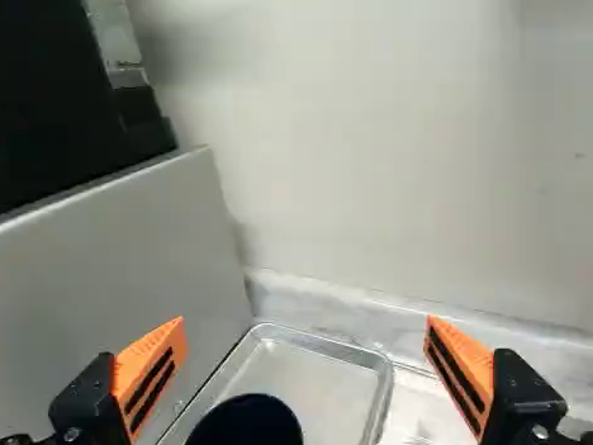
how much farther is the point at (394, 334) compared to the point at (112, 64)
Give it in mm. Answer in JSON. -> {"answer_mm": 102}
which one closer to camera, the point at (572, 373) or the point at (128, 252)? Answer in JSON. -> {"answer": "point at (128, 252)"}
Estimate the camera's range to the point at (507, 42). Give it in mm. Answer in JSON. -> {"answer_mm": 279}
Where along the depth axis is the point at (583, 114), counting from the camera, in mm? Answer in JSON. -> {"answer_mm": 272}
Give me the depth of the point at (162, 225). Give it in mm. Answer in JSON. -> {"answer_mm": 324}
